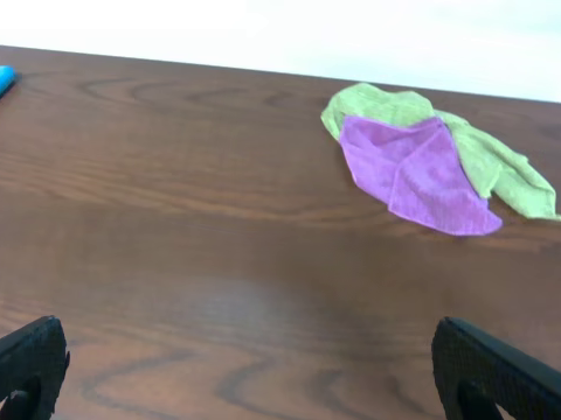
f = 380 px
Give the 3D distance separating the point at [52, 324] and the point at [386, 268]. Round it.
I'd say 0.45 meters.
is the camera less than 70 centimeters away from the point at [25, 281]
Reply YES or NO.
YES
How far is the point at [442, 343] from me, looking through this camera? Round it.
It's roughly 0.10 meters from the lens.
